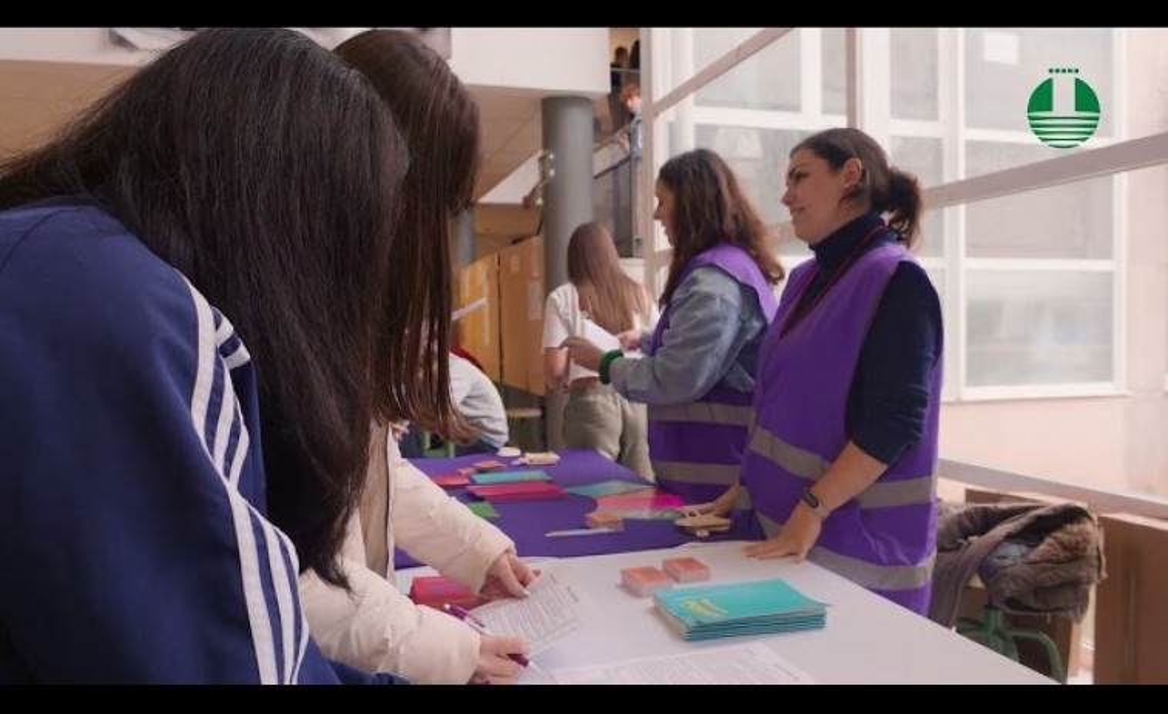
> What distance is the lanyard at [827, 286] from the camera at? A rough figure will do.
1855 mm
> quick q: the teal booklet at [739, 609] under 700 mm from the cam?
no
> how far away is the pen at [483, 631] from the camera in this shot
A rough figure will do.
1423 mm
